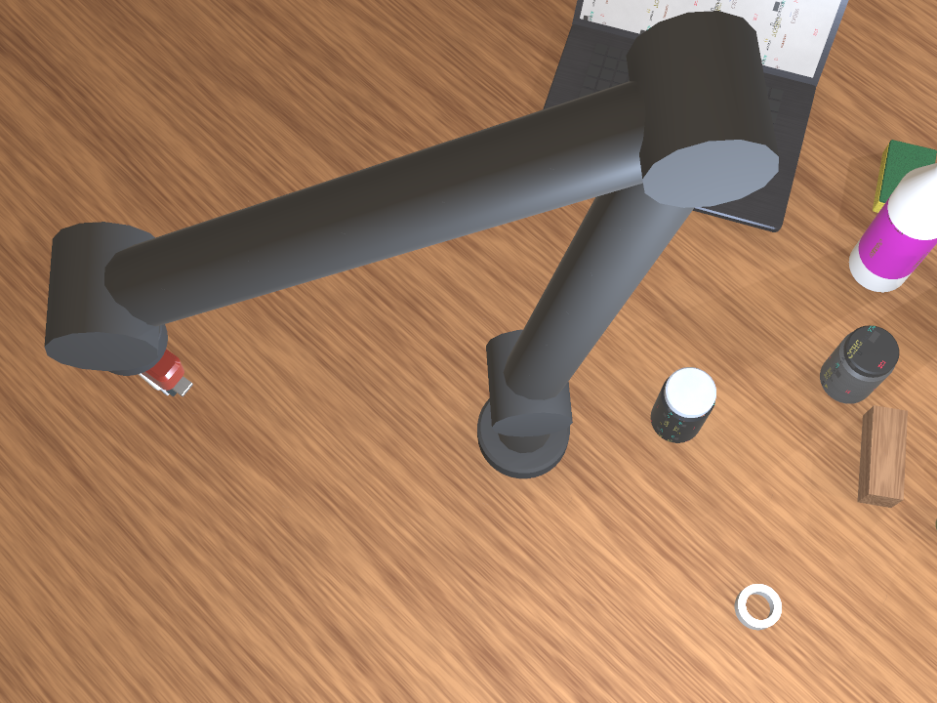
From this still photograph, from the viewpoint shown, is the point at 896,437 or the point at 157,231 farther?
the point at 157,231

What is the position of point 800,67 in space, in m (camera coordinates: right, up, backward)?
(0.451, 0.384, -1.532)

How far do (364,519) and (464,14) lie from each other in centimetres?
73.5

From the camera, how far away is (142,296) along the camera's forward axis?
84.7 cm

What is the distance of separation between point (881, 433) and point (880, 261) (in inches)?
8.34

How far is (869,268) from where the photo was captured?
4.626 feet

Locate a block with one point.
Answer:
(882, 456)

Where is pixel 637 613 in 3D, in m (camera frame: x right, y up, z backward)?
(0.196, -0.303, -1.307)

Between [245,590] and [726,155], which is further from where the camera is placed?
[245,590]

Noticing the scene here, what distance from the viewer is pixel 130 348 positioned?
0.874 meters

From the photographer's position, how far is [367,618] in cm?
130.9

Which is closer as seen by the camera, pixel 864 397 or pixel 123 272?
pixel 123 272

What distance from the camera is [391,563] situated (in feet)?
4.366

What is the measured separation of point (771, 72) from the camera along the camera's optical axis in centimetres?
154.7

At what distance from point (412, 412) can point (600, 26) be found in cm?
61.1

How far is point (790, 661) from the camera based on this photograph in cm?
128.6

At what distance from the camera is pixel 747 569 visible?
1323 millimetres

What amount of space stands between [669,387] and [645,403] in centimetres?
11.5
